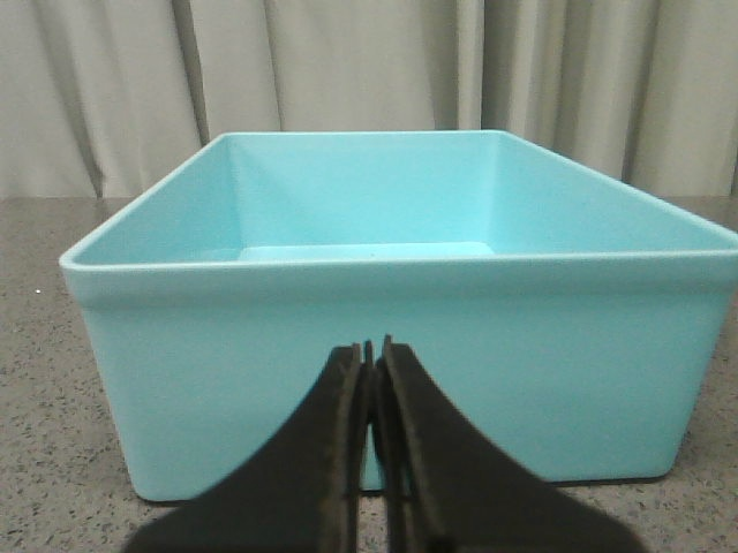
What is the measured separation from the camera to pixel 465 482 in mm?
68

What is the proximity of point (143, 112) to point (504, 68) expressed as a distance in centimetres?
41.5

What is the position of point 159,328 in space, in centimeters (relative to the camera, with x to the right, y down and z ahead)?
(-6.9, 2.6, 18.8)

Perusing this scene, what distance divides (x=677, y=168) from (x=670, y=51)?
137mm

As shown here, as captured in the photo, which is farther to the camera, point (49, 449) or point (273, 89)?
point (273, 89)

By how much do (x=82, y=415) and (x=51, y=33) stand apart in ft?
1.673

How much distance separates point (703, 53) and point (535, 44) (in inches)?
7.52

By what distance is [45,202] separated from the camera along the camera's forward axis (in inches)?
26.03

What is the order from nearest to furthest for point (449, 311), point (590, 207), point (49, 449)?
point (449, 311), point (49, 449), point (590, 207)

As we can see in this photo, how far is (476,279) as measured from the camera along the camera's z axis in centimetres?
18.8

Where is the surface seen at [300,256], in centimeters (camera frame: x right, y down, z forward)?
(-5.9, 0.5, 47.8)

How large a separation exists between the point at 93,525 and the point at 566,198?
0.939ft

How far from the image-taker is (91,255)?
7.91 inches

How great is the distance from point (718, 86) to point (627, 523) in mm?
605

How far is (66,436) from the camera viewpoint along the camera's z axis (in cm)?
25.9

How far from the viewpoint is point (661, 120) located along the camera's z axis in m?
0.681

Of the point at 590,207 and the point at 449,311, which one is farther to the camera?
the point at 590,207

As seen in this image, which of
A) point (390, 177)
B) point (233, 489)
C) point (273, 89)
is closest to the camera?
point (233, 489)

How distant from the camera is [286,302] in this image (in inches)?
7.38

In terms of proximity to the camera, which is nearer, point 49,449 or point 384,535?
point 384,535

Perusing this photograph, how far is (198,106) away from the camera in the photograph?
2.130 feet

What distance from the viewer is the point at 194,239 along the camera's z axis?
0.344m

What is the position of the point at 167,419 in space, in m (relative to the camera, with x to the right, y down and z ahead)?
(-0.072, 0.060, 0.204)
